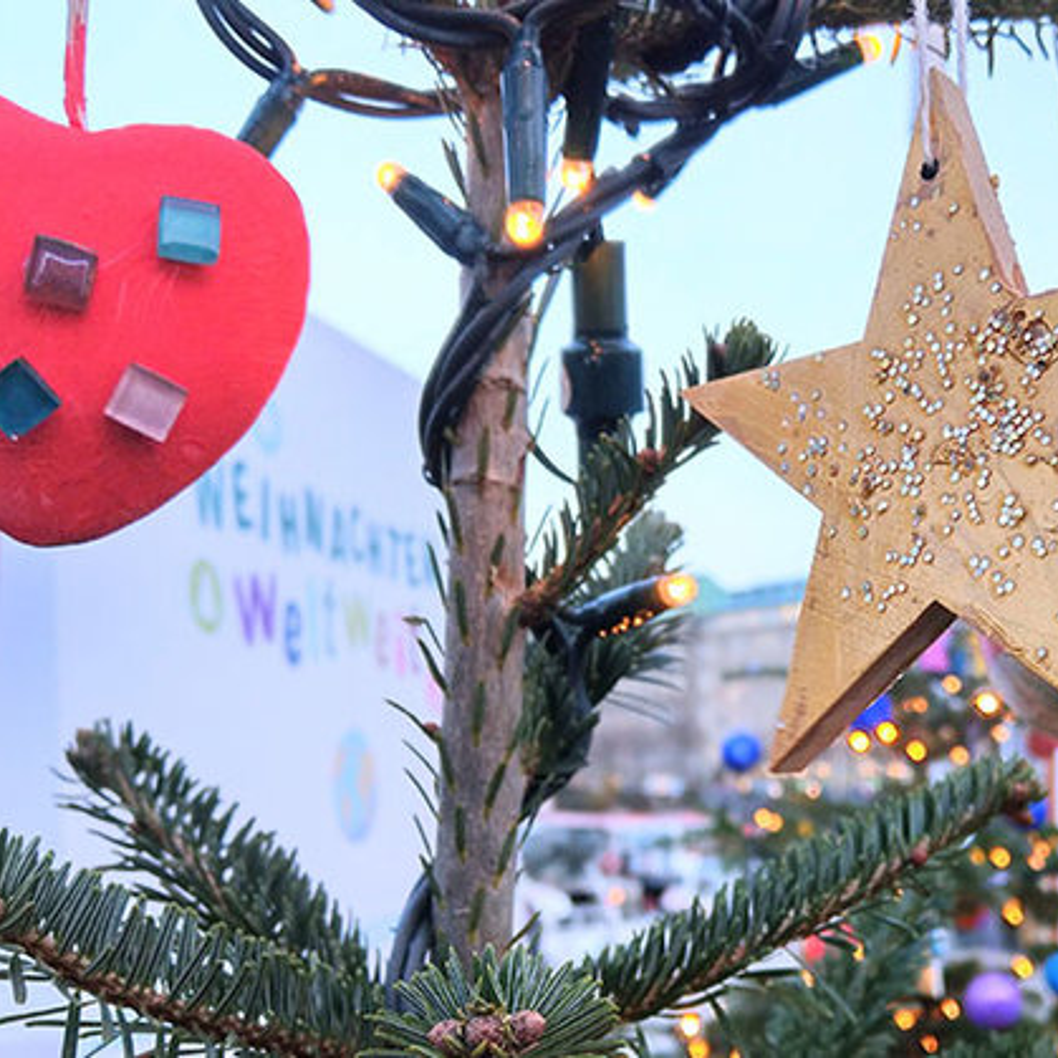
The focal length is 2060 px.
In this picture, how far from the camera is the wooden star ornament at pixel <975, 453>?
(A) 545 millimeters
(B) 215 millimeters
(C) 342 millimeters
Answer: C
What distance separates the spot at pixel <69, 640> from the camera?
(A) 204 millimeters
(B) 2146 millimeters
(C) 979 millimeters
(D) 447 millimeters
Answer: D
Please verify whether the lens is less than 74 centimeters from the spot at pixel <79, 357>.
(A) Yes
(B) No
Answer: A
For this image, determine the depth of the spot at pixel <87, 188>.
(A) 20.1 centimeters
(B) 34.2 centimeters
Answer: B
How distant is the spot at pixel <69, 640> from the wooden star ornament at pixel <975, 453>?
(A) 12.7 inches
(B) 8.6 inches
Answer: B
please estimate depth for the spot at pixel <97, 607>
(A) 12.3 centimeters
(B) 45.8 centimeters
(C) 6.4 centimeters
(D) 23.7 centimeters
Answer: B
